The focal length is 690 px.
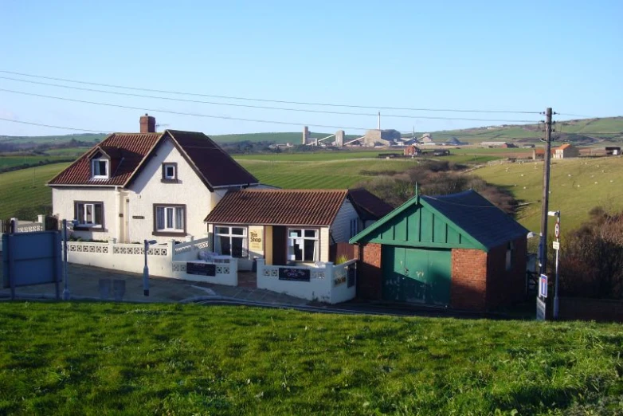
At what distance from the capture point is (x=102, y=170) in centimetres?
3619

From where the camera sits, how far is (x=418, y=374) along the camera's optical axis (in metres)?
9.77

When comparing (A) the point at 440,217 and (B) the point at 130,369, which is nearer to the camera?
(B) the point at 130,369

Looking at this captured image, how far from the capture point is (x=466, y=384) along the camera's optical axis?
29.7 feet

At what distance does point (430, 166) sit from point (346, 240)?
4864cm

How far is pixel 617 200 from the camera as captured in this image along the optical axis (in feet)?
164

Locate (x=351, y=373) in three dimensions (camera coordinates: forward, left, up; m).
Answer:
(9.77, -0.57, -2.35)

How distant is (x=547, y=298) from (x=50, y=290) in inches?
759

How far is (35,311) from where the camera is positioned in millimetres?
14578

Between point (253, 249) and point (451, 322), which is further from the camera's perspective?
point (253, 249)

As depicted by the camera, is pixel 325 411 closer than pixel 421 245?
Yes

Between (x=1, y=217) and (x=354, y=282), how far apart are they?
3328cm

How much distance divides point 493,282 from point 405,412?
1895 cm

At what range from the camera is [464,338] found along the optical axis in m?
12.5

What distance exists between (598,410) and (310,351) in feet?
15.8

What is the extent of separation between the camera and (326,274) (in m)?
25.9

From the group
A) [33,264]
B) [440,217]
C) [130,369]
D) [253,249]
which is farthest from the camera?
[253,249]

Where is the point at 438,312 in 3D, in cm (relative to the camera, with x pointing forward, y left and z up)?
(2489, -459, -376)

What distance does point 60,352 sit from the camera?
35.8 ft

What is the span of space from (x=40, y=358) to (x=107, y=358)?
1001 millimetres

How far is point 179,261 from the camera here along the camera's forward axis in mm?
28812

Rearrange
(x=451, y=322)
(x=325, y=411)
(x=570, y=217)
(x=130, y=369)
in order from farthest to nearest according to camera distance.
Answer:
(x=570, y=217), (x=451, y=322), (x=130, y=369), (x=325, y=411)

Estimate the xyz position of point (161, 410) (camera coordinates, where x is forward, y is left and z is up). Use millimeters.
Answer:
(8281, 1806, -2429)
